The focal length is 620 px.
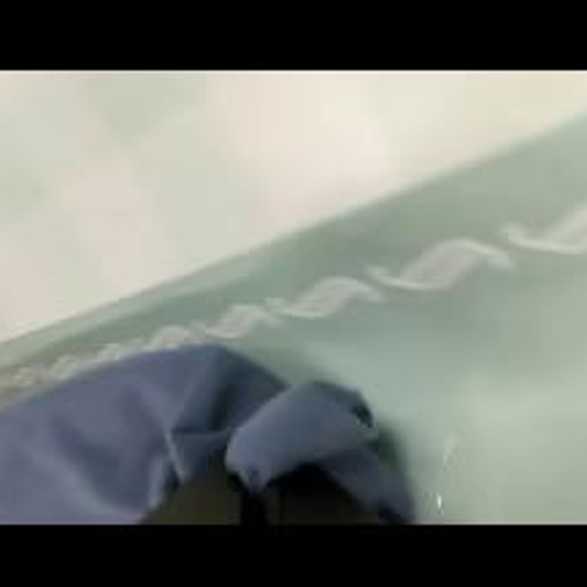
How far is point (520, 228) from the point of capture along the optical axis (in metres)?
0.146

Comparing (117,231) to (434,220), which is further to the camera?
(117,231)

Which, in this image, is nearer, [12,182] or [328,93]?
[328,93]

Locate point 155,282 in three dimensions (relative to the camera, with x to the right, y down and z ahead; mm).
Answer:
(-49, -4, 218)

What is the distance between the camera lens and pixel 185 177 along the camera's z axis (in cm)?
18.9

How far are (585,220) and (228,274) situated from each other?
103 millimetres

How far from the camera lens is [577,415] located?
0.158 m

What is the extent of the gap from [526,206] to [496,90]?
2.6cm

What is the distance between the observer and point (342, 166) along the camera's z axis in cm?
16.1

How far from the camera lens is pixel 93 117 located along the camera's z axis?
7.70 inches

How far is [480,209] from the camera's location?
148 millimetres

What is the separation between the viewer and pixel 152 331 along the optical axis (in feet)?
0.758

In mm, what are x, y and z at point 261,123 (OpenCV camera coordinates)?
(-9, -45, 167)

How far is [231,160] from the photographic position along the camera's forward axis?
0.178 metres

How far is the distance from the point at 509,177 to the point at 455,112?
19 millimetres

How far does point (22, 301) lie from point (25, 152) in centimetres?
7.6

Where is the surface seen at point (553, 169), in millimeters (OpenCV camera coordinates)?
(54, -26, 137)

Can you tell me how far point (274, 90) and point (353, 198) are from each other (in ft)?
0.110

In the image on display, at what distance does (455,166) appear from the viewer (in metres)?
0.147

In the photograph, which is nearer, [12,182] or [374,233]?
[374,233]

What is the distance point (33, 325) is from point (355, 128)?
0.186 metres
